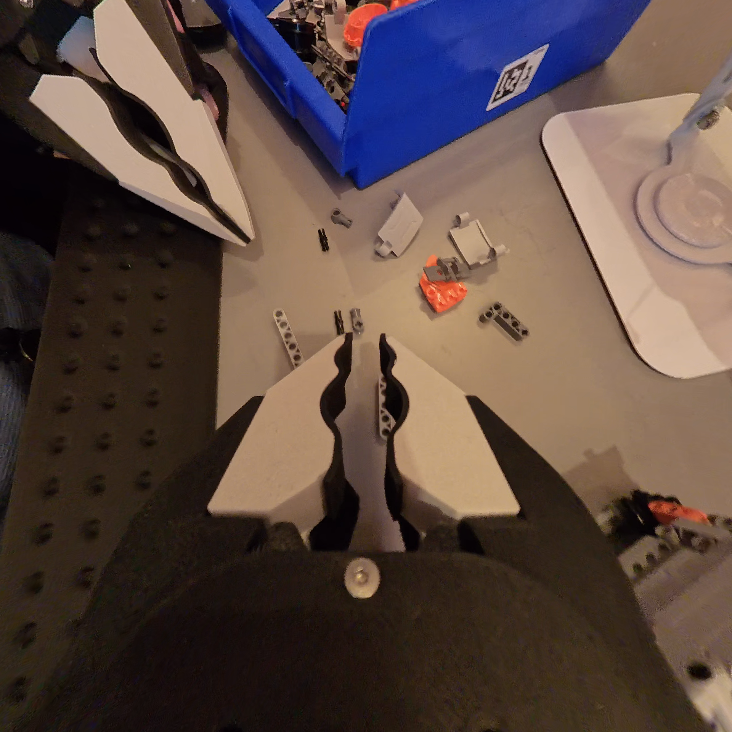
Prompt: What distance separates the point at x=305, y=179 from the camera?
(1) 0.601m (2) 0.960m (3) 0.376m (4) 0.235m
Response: 4

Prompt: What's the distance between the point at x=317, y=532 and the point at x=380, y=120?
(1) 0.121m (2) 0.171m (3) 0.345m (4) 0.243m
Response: 4

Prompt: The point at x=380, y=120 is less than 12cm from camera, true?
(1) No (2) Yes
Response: 1

